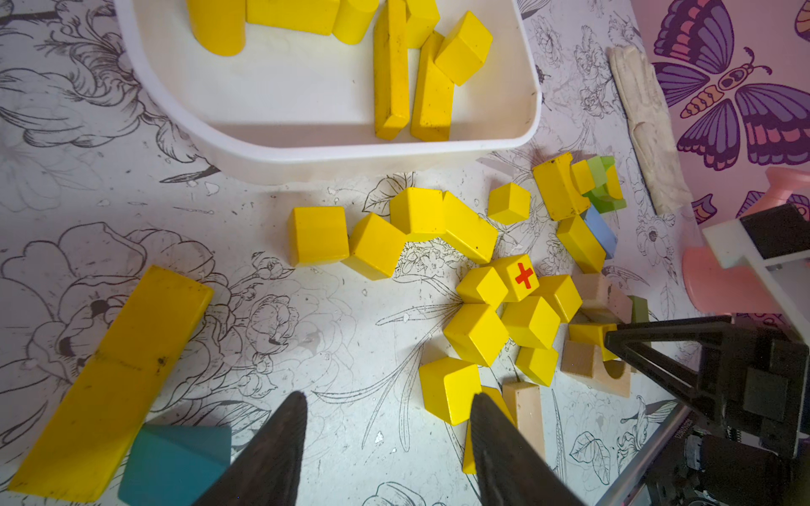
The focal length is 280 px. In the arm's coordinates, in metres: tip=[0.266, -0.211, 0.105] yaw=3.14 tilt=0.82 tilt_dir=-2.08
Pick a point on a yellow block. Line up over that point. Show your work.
Yellow block: at (68, 468)
Where the gripper would land: (321, 366)
Gap right in the picture ≈ -0.105 m
Gap up in the picture ≈ -0.028 m
Picture right, in the arm's axes = (cos(yaw), sin(yaw)) = (cos(3.14), sin(3.14)) = (-1.000, 0.002)
Picture up, in the arm's axes = (-sin(yaw), cos(yaw)) = (-0.002, -1.000)
Move = gap right × picture right + gap up × picture up = -0.105 × (-1.000, 0.002) + (-0.028) × (-0.002, -1.000) = (0.105, 0.028) m
New position = tip + move = (0.266, -0.211) + (0.105, 0.028) = (0.371, -0.183) m
Distance to move = √(0.105² + 0.028²) = 0.109 m
Lined up before moving (within 0.02 m)? 0.109 ≥ 0.02, so no
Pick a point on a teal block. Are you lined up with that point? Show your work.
Teal block: at (178, 459)
Where the gripper would land: (321, 366)
Gap right in the picture ≈ -0.067 m
Gap up in the picture ≈ -0.029 m
Picture right, in the arm's axes = (cos(yaw), sin(yaw)) = (cos(3.14), sin(3.14)) = (-1.000, 0.002)
Picture up, in the arm's axes = (-sin(yaw), cos(yaw)) = (-0.002, -1.000)
Move = gap right × picture right + gap up × picture up = -0.067 × (-1.000, 0.002) + (-0.029) × (-0.002, -1.000) = (0.067, 0.029) m
New position = tip + move = (0.266, -0.211) + (0.067, 0.029) = (0.333, -0.182) m
Distance to move = √(0.067² + 0.029²) = 0.073 m
Lined up (within 0.02 m)? 0.073 ≥ 0.02, so no
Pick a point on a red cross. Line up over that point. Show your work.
Red cross: at (521, 278)
Where the gripper would land: (321, 366)
Gap right in the picture ≈ 0.149 m
Gap up in the picture ≈ 0.055 m
Picture right, in the arm's axes = (cos(yaw), sin(yaw)) = (cos(3.14), sin(3.14)) = (-1.000, 0.002)
Picture up, in the arm's axes = (-sin(yaw), cos(yaw)) = (-0.002, -1.000)
Move = gap right × picture right + gap up × picture up = 0.149 × (-1.000, 0.002) + 0.055 × (-0.002, -1.000) = (-0.149, -0.055) m
New position = tip + move = (0.266, -0.211) + (-0.149, -0.055) = (0.117, -0.266) m
Distance to move = √((-0.149)² + (-0.055)²) = 0.159 m
Lined up before moving (within 0.02 m)? 0.159 ≥ 0.02, so no
